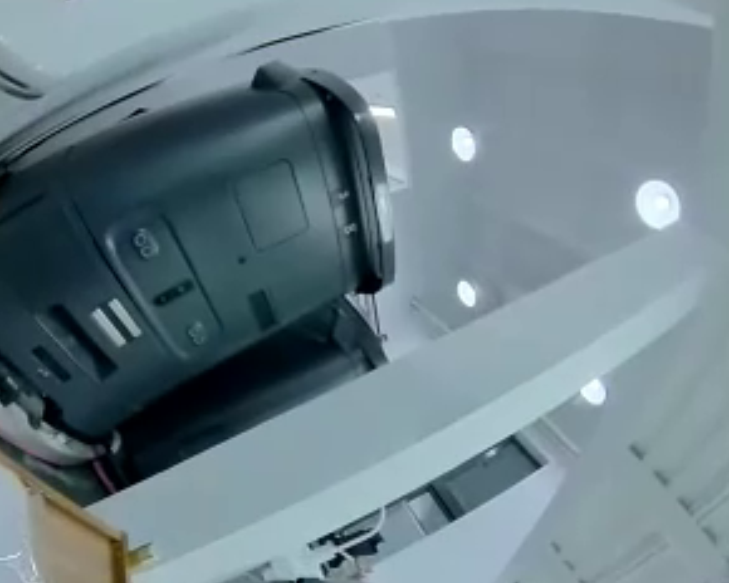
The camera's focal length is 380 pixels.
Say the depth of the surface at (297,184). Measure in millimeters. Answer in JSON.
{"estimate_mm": 759}
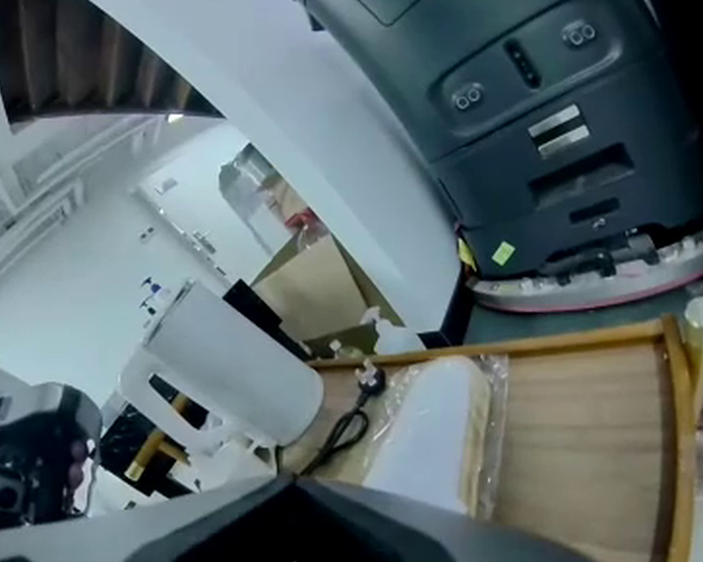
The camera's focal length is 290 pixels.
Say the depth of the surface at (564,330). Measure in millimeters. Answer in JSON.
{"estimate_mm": 639}
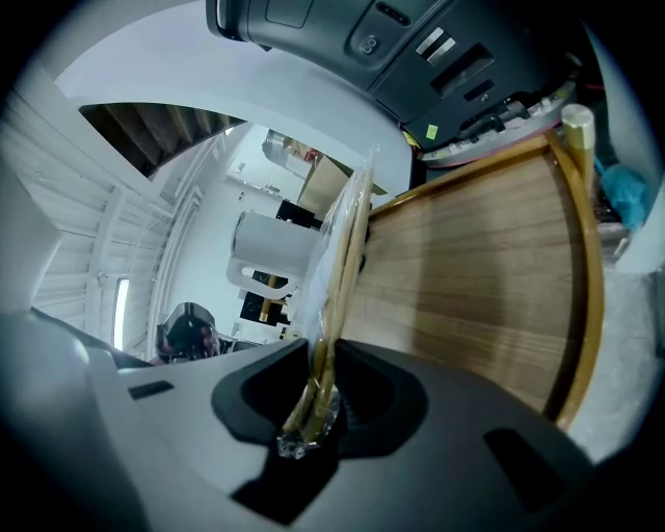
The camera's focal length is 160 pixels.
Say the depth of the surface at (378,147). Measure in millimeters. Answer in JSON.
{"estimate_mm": 549}
